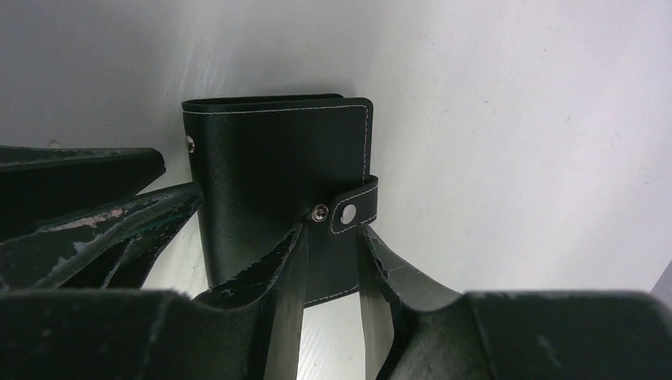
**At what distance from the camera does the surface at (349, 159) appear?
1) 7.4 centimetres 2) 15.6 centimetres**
2

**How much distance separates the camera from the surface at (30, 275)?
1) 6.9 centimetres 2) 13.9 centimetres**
1

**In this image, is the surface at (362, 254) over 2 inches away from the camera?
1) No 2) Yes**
2

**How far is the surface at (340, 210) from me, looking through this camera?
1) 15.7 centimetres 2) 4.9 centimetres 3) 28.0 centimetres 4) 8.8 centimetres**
1

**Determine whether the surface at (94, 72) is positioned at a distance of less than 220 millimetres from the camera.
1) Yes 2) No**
1

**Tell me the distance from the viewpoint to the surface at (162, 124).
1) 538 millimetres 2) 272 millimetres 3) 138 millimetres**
3

